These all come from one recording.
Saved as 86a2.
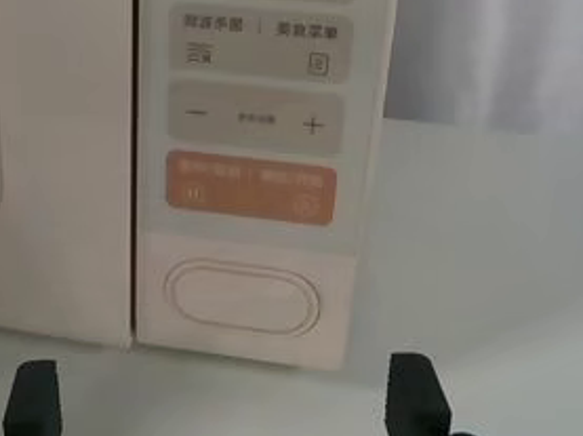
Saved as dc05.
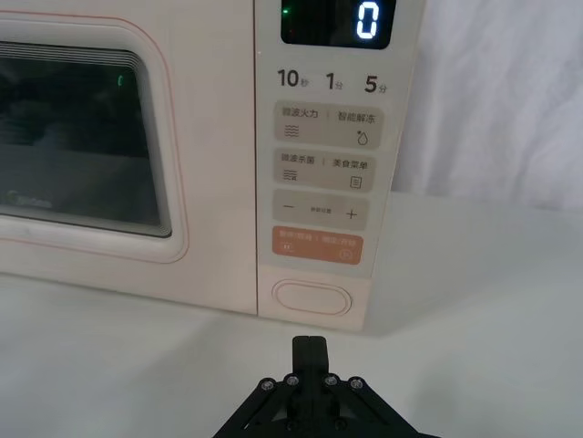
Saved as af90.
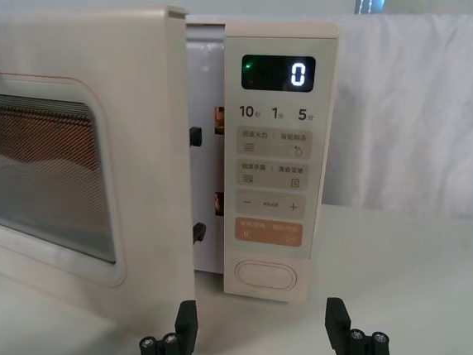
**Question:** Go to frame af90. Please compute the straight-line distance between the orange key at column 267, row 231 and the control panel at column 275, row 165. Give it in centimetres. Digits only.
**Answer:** 6.0

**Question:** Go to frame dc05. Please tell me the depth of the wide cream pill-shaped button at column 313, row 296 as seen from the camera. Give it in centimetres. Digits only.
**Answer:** 25.7

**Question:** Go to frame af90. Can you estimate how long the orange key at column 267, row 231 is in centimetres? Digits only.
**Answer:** 5.8

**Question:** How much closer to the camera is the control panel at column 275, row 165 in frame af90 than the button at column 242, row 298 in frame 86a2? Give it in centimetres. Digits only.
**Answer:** 4.4

